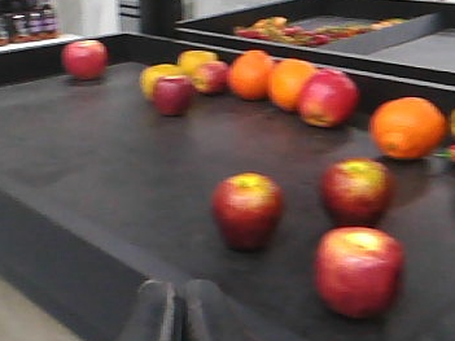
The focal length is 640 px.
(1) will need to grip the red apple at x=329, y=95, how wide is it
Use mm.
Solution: Something like 92 mm.
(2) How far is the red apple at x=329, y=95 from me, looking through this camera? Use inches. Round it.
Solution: Maybe 42 in.
